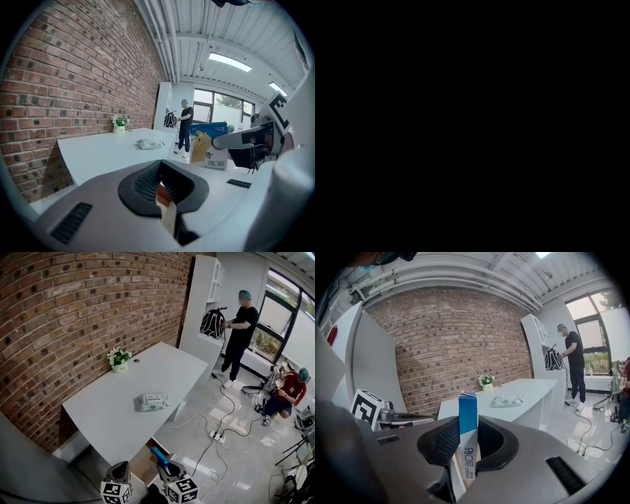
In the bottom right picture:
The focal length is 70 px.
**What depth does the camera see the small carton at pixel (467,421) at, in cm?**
Maybe 8.3 centimeters.

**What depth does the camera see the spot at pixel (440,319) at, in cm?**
Maybe 72.2 centimeters.

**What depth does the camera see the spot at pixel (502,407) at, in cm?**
Maybe 42.4 centimeters.

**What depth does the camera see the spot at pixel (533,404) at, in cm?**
Maybe 35.7 centimeters.

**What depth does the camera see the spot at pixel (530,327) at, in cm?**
Maybe 105.6 centimeters.

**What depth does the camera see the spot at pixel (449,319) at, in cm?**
Maybe 75.9 centimeters.

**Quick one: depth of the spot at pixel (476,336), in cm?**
The spot at pixel (476,336) sits about 88.9 centimeters away.

